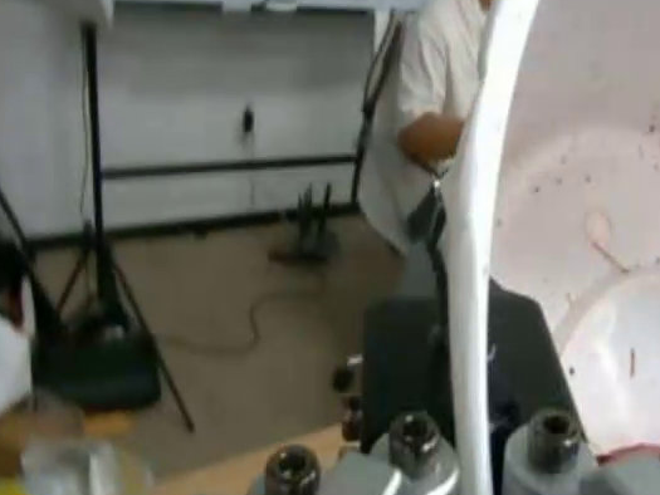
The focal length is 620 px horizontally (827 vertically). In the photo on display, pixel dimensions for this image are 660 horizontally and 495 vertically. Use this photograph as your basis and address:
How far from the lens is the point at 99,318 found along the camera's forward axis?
2124 mm

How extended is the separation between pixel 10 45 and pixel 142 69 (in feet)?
1.60

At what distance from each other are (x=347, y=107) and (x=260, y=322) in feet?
3.66

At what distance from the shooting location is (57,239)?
2.81 m

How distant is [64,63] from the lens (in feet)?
8.65

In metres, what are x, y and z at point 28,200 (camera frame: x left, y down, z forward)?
(1.273, -0.146, 2.721)

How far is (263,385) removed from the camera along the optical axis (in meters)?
2.16

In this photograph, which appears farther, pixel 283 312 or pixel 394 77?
pixel 283 312

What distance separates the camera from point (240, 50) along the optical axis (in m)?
2.84

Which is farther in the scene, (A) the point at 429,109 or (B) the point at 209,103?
(B) the point at 209,103

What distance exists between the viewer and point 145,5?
2.55 m

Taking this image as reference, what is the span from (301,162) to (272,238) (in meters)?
0.32

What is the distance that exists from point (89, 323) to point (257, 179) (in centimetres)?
111.2

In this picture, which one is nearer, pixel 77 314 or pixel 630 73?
pixel 630 73

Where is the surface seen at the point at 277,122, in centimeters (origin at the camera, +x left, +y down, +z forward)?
(24.7, -45.0, 302.4)

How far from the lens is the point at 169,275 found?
2.63 meters

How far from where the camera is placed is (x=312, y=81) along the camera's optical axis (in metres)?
3.05

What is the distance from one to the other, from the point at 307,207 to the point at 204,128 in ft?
1.84

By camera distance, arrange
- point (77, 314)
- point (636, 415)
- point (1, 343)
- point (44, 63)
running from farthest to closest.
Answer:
point (44, 63), point (77, 314), point (1, 343), point (636, 415)

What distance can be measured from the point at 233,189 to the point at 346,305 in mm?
752

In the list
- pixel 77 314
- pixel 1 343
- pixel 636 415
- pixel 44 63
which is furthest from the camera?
pixel 44 63

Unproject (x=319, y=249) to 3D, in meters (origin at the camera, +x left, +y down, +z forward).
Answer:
(0.040, 0.010, 2.885)

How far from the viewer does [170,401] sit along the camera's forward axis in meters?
2.04
